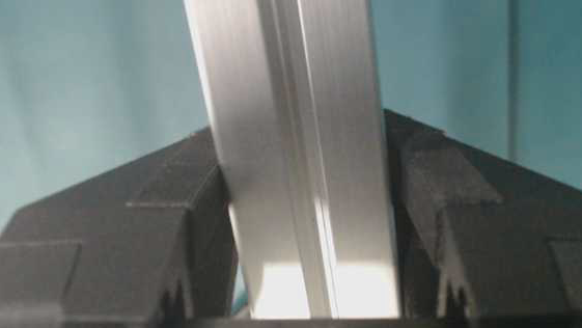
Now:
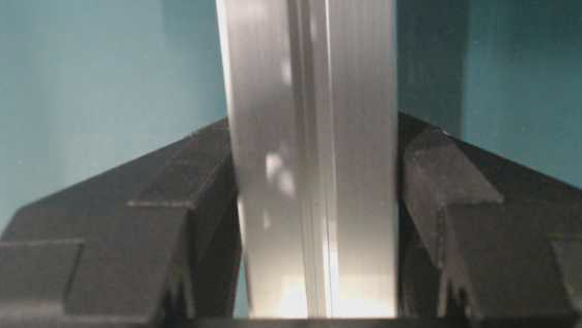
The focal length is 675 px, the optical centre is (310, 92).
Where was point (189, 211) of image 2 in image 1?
on the gripper
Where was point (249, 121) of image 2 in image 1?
moved
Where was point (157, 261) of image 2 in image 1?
on the gripper
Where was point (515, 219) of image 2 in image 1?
on the gripper
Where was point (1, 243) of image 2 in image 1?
on the gripper
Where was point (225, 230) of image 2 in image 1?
on the gripper
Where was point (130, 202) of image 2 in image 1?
on the gripper
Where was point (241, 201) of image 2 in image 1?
moved
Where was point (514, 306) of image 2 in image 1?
on the gripper
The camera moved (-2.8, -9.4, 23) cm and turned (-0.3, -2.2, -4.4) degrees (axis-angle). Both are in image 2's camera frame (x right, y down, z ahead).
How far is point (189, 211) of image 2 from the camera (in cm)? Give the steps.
Same point in image 1: it moves with the camera, so can't triangulate
Depth ~ 9.4 cm
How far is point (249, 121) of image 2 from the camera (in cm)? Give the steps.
Same point in image 1: it moved, so can't triangulate
Depth ~ 12.0 cm
